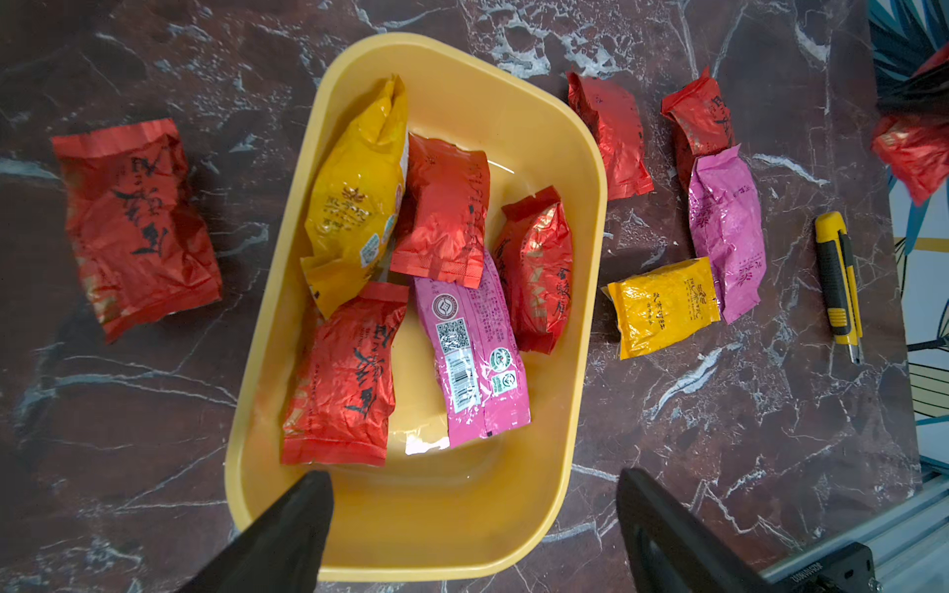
[INFO] lateral and vertical end effector move to the box at pixel (436,534): 2.0 cm to the left, 9.9 cm down
[INFO] fingertips to the box at pixel (436,534) along approach axis: 4.3 cm
